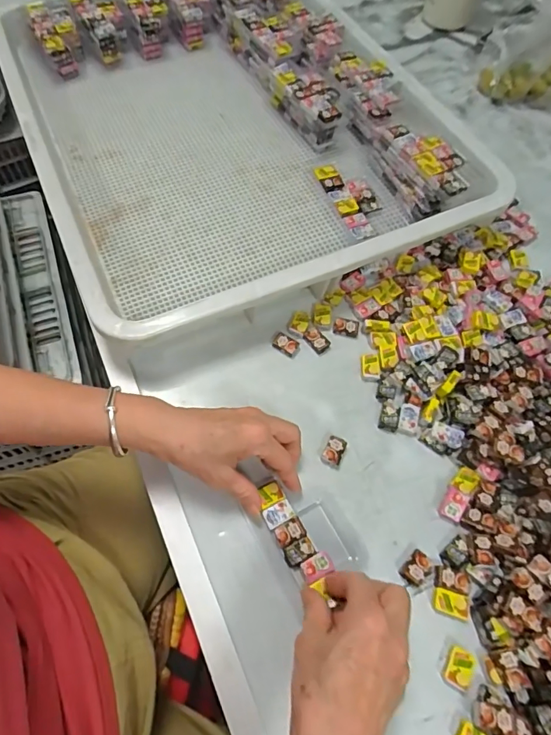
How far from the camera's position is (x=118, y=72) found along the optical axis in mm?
619

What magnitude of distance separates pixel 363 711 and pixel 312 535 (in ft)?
0.462

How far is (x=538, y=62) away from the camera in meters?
0.716

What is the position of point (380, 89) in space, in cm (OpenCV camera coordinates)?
(12.7, -35.2, 58.8)

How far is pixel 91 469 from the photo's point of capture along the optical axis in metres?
0.493

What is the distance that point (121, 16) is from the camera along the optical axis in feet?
1.933

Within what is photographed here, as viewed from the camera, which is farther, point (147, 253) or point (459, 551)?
point (147, 253)

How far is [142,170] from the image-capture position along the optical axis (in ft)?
1.774

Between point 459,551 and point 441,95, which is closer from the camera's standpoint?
point 459,551

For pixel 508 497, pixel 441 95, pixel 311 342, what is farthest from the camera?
pixel 441 95

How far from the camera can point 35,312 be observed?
0.721m

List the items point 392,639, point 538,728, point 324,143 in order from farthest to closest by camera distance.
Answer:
point 324,143
point 538,728
point 392,639

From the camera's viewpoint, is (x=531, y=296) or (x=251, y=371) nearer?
(x=251, y=371)

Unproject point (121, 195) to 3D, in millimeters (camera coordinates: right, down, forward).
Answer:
(-189, -207, 518)

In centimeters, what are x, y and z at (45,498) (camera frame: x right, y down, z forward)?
(-23.8, 13.3, 44.1)

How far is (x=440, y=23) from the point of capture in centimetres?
79.2

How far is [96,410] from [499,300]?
0.427m

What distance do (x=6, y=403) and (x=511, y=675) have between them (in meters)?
0.425

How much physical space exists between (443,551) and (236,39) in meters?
0.700

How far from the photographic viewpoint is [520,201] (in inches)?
24.26

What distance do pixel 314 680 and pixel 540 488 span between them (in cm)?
25.1

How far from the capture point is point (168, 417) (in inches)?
14.03

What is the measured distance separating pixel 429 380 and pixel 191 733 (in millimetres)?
408
